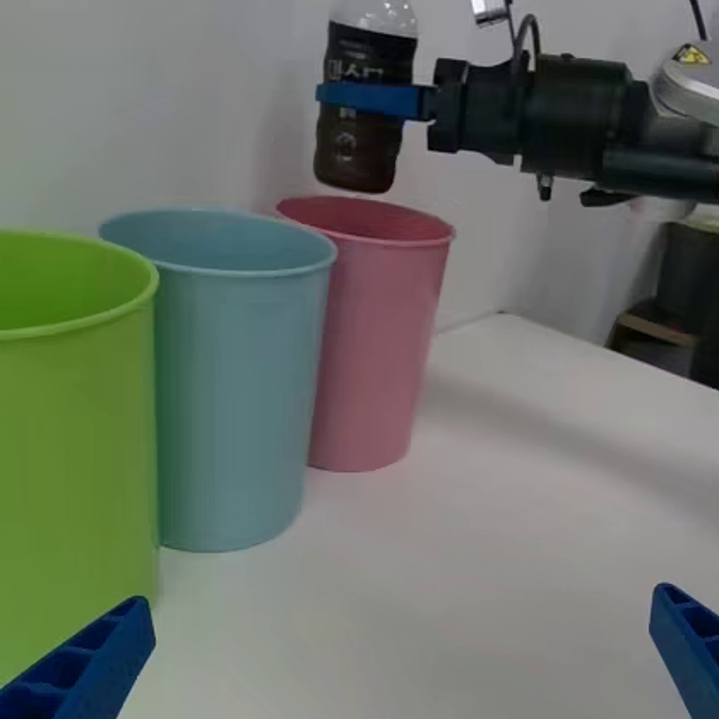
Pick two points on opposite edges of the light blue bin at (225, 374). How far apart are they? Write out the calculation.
Real size ≈ 23.8 cm
Edge pixels: (211, 212), (274, 536)
Size in pixels = √((274 − 211)² + (536 − 212)²) = 330 px
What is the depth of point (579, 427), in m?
0.752
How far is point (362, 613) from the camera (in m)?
0.433
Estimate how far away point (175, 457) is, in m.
0.422
